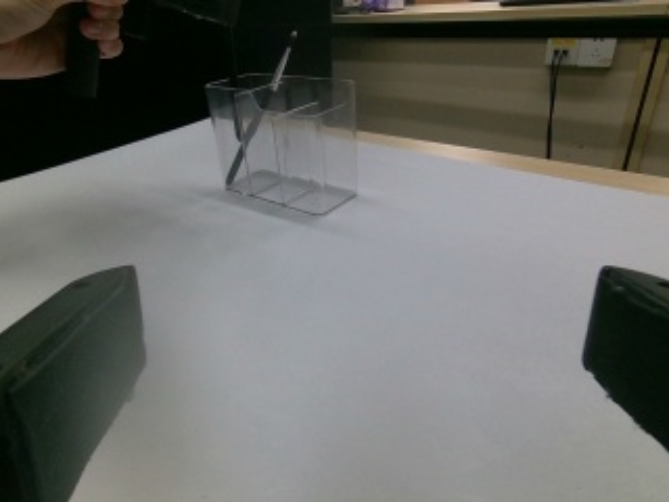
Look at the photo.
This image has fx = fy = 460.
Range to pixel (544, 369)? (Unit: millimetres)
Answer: 222 mm
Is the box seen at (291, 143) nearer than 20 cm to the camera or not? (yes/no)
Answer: no
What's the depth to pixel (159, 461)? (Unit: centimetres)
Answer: 19.0 cm
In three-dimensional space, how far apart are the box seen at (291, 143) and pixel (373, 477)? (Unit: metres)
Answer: 0.257 m
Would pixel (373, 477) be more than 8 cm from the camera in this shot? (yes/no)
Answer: yes
